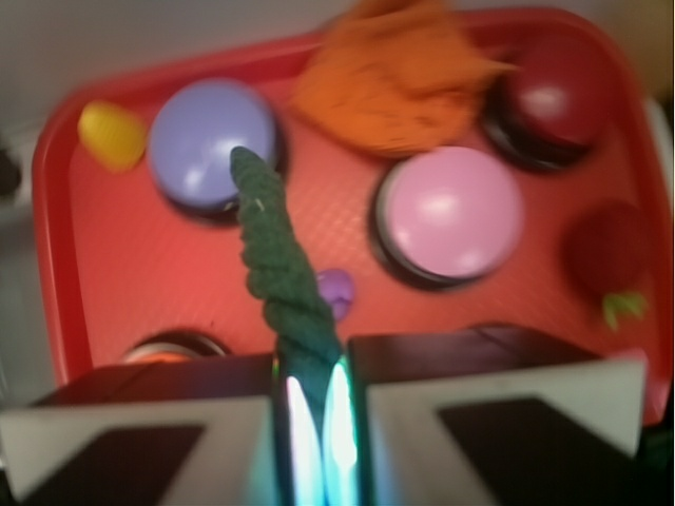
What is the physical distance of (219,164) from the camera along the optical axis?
18.5cm

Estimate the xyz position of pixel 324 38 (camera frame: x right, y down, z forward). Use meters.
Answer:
(0.002, -0.137, 0.212)

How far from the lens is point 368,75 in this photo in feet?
0.677

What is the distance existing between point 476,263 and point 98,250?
23.3 centimetres

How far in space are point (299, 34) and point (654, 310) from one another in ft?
0.971

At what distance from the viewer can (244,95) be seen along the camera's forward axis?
19.0 cm

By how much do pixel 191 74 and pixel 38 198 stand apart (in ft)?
0.416

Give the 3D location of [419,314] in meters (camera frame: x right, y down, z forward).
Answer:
(0.061, 0.035, 0.213)

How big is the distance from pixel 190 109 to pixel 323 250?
11.0 cm

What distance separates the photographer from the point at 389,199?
194 millimetres

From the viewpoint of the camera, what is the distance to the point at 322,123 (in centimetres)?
21.2

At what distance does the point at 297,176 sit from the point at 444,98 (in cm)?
10.1

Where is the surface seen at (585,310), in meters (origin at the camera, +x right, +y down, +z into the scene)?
(0.169, 0.033, 0.211)

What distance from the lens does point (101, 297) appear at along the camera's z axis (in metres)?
0.220

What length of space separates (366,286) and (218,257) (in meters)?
0.094

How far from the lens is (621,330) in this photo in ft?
0.686

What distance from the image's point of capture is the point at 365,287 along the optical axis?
21.5 centimetres

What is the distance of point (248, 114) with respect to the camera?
0.614 feet
